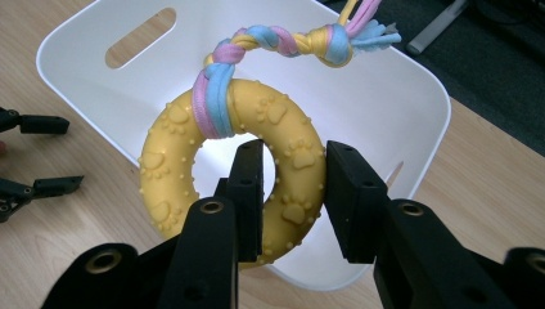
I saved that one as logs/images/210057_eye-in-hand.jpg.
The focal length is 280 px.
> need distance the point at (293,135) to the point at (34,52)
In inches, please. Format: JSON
{"value_in": 17.2}
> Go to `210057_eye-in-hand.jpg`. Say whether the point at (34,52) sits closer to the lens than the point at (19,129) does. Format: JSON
{"value": false}
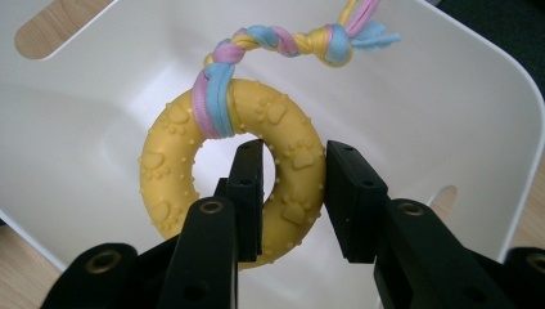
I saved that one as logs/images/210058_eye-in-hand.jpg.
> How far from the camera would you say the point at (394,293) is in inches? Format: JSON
{"value_in": 2.7}
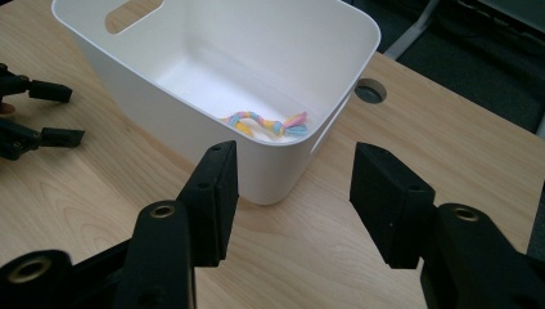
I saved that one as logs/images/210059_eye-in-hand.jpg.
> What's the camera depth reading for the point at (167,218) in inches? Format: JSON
{"value_in": 2.6}
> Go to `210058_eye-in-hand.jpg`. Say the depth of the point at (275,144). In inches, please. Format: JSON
{"value_in": 3.7}
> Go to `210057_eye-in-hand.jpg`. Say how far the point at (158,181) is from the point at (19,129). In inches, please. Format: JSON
{"value_in": 11.9}
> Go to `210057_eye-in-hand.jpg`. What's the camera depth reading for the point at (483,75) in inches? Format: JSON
{"value_in": 48.6}
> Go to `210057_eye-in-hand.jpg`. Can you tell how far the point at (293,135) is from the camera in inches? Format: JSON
{"value_in": 3.6}
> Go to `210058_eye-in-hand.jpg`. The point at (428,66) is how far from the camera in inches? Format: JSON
{"value_in": 6.4}
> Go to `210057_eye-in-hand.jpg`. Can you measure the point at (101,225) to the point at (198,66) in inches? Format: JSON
{"value_in": 8.3}
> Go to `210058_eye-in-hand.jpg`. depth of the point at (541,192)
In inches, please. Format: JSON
{"value_in": 10.7}
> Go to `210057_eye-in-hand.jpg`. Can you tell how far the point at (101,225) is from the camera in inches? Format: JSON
{"value_in": 11.3}
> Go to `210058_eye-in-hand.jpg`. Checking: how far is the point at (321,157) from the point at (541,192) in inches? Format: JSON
{"value_in": 12.0}
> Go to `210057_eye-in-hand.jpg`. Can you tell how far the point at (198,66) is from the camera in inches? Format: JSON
{"value_in": 13.7}
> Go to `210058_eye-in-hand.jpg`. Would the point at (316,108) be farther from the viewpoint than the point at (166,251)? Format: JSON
{"value": true}
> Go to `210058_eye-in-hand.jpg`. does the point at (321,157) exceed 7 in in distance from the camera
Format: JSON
{"value": false}
